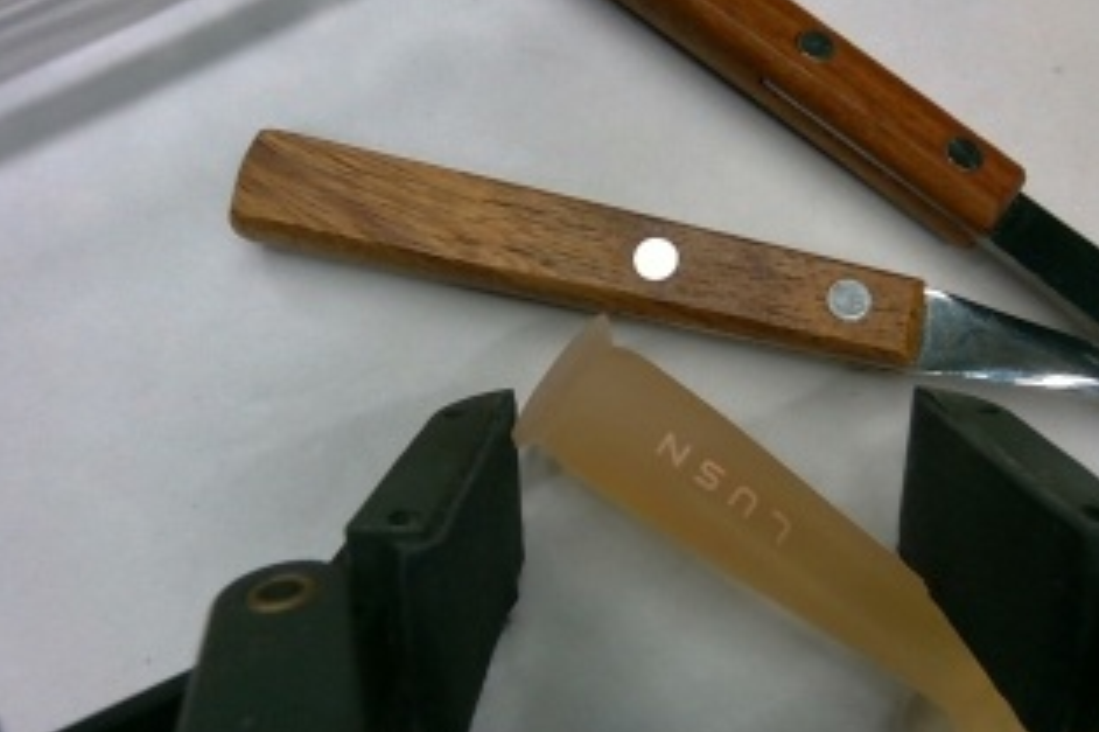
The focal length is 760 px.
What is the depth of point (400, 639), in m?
0.06
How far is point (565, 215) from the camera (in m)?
0.10
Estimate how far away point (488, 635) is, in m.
0.08
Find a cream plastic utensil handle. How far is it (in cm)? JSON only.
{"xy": [614, 418], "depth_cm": 9.4}
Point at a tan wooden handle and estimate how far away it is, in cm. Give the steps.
Position in the image: (351, 204)
Edge pixels: (240, 179), (918, 326)
Apparent size = sqrt((918 - 240)^2 + (326 - 179)^2) = 694 px
Physical size ≈ 9.6 cm
Distance from the camera = focal length * physical size / apparent size = 760 * 9.6 / 694 = 10.5 cm
